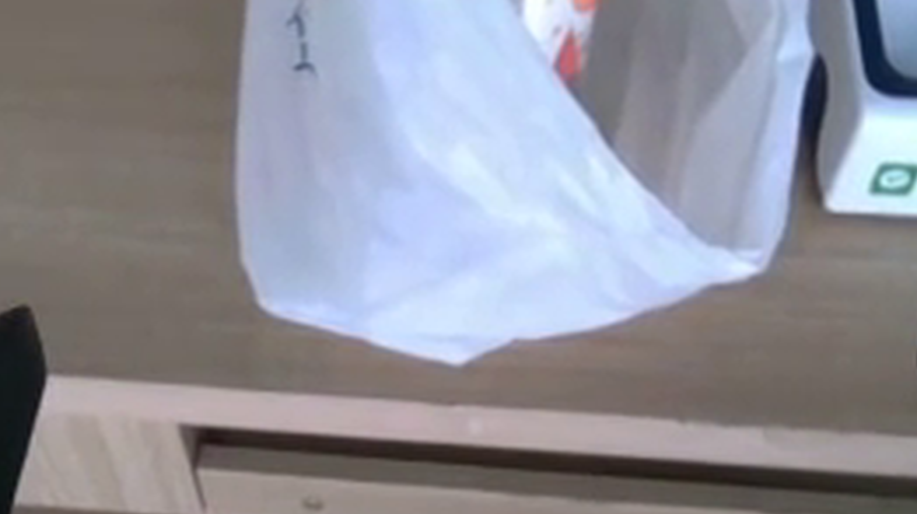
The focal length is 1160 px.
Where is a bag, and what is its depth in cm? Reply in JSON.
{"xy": [460, 229], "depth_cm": 36.1}
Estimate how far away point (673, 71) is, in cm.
44.6
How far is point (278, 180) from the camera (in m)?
0.407
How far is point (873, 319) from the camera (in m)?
0.458
